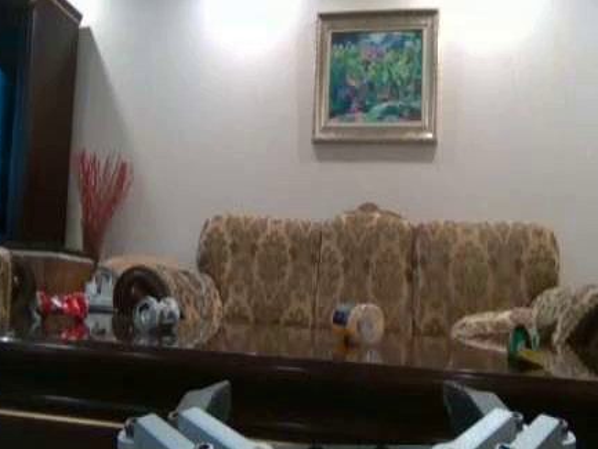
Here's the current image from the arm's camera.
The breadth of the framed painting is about 0.75 meters.
